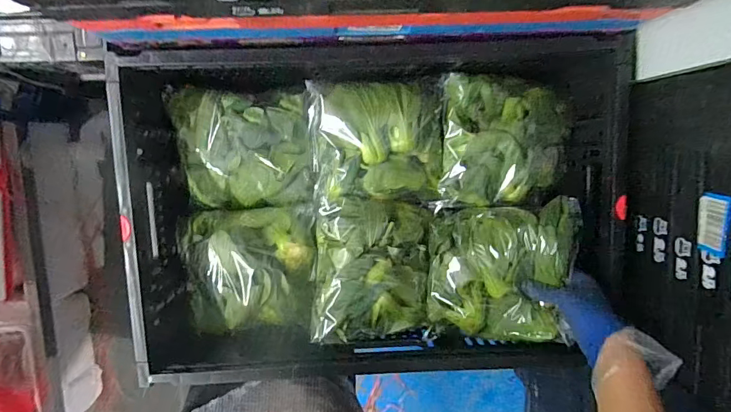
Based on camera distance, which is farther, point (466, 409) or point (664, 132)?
point (466, 409)

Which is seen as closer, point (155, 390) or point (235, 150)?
point (235, 150)

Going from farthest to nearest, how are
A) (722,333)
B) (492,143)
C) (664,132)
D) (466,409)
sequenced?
1. (466,409)
2. (492,143)
3. (664,132)
4. (722,333)

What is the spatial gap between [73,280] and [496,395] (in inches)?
44.52

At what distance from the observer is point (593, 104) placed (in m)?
0.54

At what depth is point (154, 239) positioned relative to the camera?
1.848 ft

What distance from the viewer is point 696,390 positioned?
44.6 cm

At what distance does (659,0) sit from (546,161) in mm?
229

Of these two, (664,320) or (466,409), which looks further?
(466,409)

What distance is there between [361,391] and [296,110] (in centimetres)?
88.3

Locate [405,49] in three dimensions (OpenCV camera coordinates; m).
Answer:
(0.047, -0.185, 0.514)

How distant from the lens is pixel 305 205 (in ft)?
2.02

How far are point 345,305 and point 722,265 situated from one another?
402 mm

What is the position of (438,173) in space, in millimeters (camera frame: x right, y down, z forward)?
(102, -45, 599)

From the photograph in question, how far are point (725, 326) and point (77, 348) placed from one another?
1.27m

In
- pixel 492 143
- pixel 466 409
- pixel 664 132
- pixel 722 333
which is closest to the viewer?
pixel 722 333

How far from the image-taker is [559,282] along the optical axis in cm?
51.9

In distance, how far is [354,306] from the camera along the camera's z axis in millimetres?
564

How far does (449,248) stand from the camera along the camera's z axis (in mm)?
569

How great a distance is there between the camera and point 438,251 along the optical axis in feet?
1.90

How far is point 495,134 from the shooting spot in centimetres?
56.2

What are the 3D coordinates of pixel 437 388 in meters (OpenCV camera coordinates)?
(0.199, 0.505, 1.200)

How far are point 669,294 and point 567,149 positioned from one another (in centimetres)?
21.8
